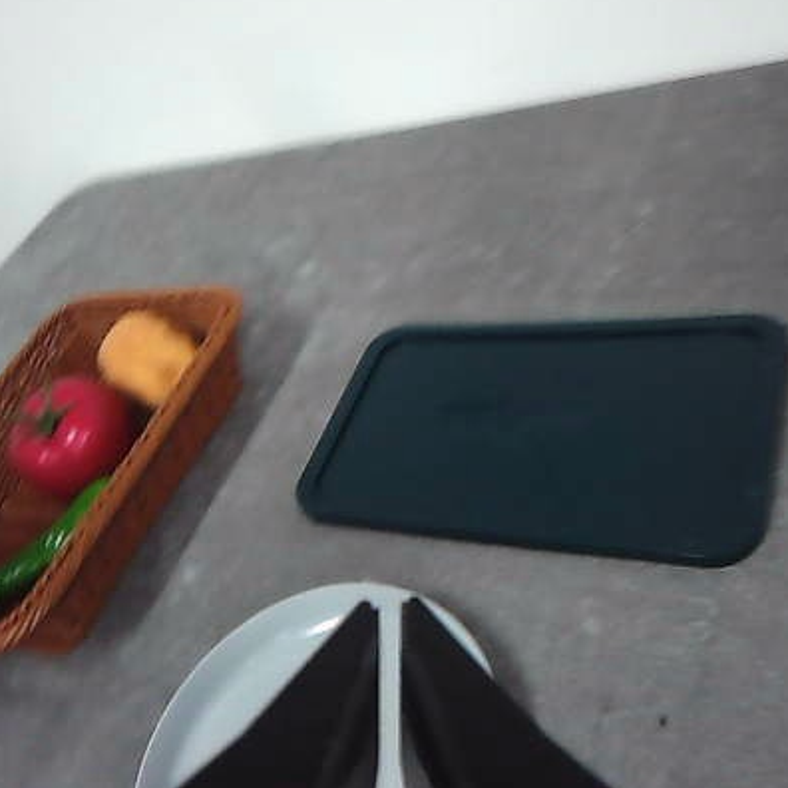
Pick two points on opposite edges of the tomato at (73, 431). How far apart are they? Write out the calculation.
Actual size: about 7.9 cm
Edge pixels: (44, 490), (97, 383)
Size in the image = sqrt((97 - 44)^2 + (490 - 383)^2) = 119 px
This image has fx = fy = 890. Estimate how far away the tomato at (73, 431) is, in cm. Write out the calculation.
Distance from the camera = focal length * actual size / size in the image = 890 * 7.9 / 119 = 59.1 cm
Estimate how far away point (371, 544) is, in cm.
50.8
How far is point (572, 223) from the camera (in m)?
0.628
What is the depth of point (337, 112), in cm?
83.7
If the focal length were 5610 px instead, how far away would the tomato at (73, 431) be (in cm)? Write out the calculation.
Distance from the camera = focal length * actual size / size in the image = 5610 * 7.9 / 119 = 372.4 cm
